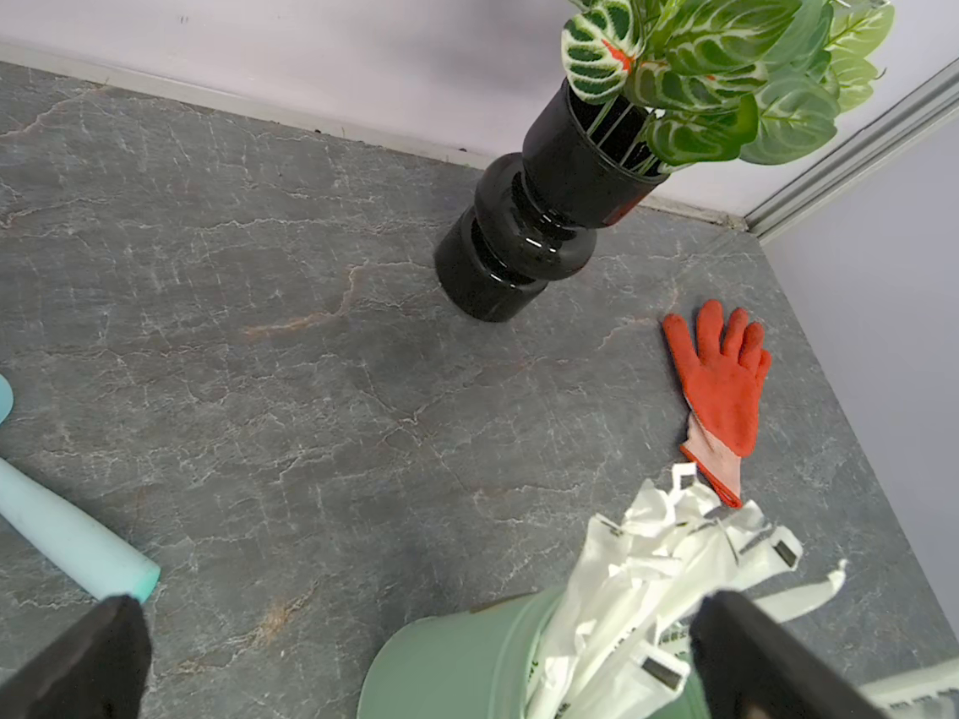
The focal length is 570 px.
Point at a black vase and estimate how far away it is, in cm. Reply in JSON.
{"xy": [558, 189], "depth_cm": 37.1}
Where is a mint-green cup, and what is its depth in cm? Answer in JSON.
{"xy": [444, 685], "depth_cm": 24.5}
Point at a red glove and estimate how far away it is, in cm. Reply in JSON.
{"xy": [721, 368], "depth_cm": 58.3}
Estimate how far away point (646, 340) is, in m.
0.574
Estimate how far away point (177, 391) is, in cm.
35.2
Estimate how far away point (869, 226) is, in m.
0.708
